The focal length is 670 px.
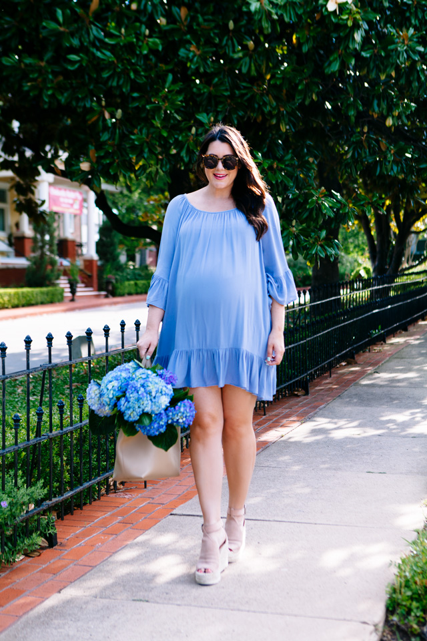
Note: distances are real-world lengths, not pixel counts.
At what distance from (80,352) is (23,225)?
25428mm

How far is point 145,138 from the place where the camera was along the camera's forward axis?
20.5ft

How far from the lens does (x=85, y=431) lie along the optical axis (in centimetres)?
443

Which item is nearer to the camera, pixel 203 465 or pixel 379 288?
pixel 203 465

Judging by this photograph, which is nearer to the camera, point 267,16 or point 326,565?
point 326,565

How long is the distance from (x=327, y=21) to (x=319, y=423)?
3.69 meters

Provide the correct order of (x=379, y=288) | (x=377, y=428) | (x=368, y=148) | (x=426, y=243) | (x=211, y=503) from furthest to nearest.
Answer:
(x=426, y=243) > (x=379, y=288) > (x=368, y=148) > (x=377, y=428) > (x=211, y=503)

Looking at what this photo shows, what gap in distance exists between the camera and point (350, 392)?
7602 mm

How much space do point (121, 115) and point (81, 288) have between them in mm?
25859

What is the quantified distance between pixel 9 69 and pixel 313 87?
2.97 metres

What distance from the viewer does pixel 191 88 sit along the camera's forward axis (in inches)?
259

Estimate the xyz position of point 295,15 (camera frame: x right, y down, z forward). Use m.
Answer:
(0.76, -2.83, 6.25)

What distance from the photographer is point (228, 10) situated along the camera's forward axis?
20.8ft

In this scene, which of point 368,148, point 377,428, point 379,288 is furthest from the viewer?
point 379,288

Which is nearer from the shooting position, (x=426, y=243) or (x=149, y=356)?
(x=149, y=356)

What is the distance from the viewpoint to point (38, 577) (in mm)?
3143

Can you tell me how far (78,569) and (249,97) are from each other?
188 inches

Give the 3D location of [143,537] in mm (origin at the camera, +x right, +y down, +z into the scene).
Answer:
(-370, 1148, 3576)

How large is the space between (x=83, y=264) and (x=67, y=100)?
90.4 feet

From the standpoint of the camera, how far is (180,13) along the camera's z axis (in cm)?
628

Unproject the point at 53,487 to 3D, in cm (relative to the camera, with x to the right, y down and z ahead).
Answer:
(-88, 92, 372)

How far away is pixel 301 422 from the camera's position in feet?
20.2

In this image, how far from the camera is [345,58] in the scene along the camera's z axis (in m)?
6.28
